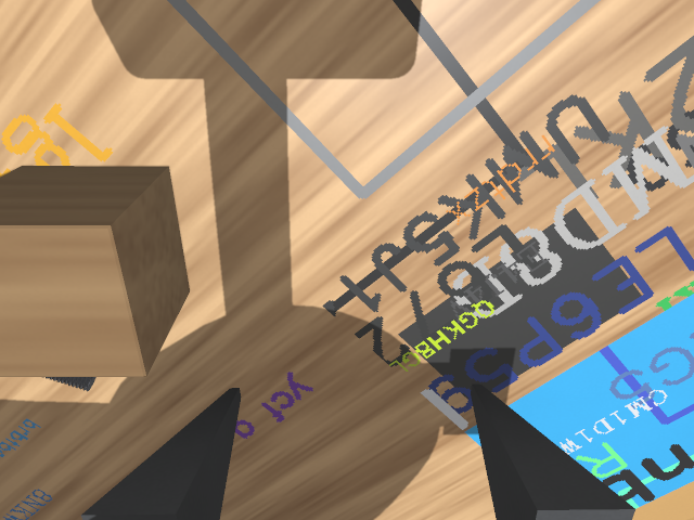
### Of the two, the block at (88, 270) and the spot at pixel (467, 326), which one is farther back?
Of the block at (88, 270) and the spot at pixel (467, 326), the one with the larger depth is the spot at pixel (467, 326).

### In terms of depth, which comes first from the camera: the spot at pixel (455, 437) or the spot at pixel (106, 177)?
In this photo, of the spot at pixel (455, 437) and the spot at pixel (106, 177), the one closer to the camera is the spot at pixel (106, 177).

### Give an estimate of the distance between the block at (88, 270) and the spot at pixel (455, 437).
A straight line from the block at (88, 270) to the spot at pixel (455, 437) would be 11.4 cm long.

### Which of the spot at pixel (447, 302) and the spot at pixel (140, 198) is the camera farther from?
Checking the spot at pixel (447, 302) against the spot at pixel (140, 198), the farther from the camera turns out to be the spot at pixel (447, 302).

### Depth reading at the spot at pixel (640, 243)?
In camera coordinates, the spot at pixel (640, 243) has a depth of 12.2 cm.

